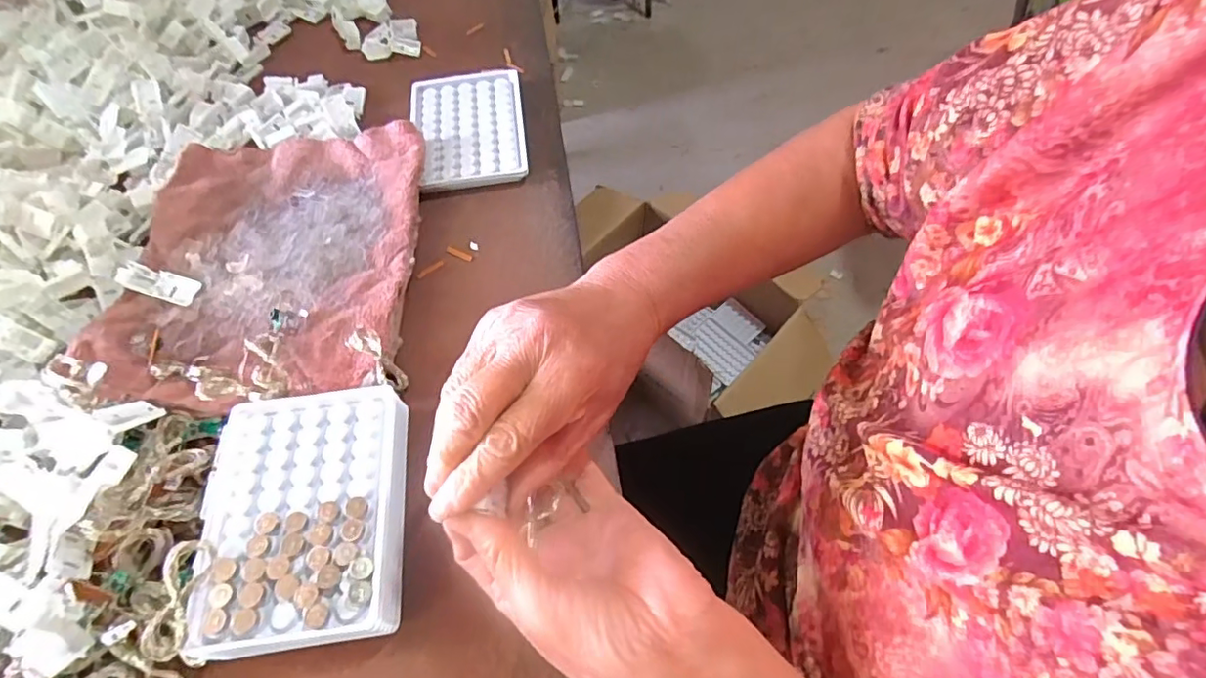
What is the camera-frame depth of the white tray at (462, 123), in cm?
49.2
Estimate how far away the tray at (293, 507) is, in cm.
31.6
